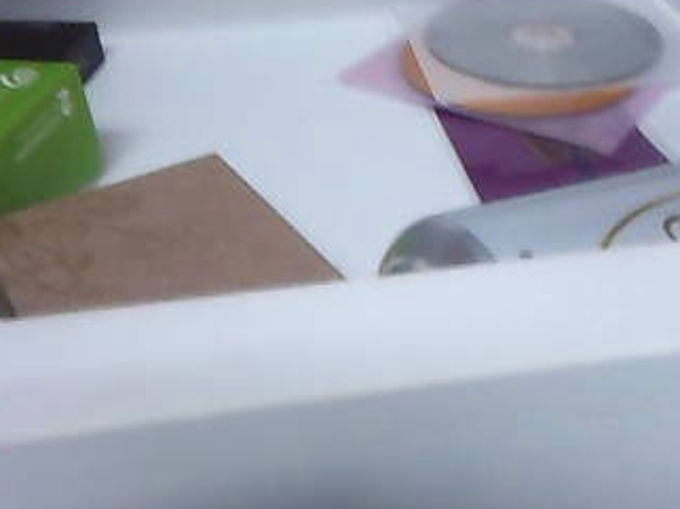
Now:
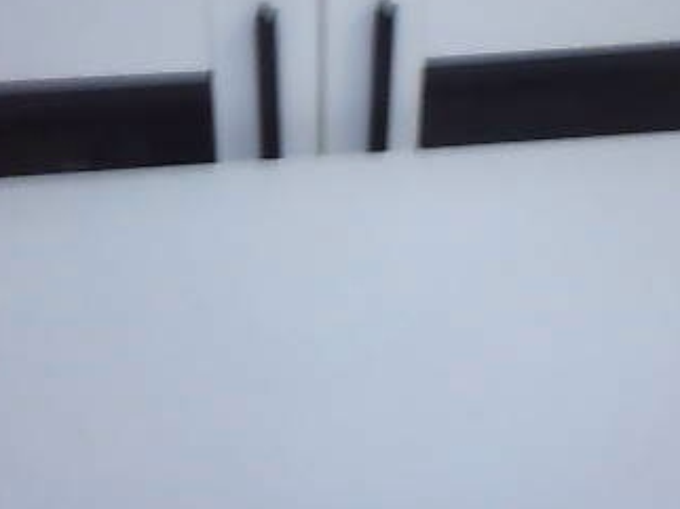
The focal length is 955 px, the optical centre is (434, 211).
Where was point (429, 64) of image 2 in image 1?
hidden
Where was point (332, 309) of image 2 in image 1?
out of view
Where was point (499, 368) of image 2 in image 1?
out of view
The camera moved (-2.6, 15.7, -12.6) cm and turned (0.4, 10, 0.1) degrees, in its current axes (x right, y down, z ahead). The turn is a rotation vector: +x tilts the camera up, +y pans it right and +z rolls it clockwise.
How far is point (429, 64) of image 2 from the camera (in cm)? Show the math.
In image 1: hidden, so can't triangulate
Depth by eye ≈ 65.0 cm
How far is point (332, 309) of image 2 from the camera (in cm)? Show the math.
In image 1: out of view, so can't triangulate
Depth by eye ≈ 47.4 cm
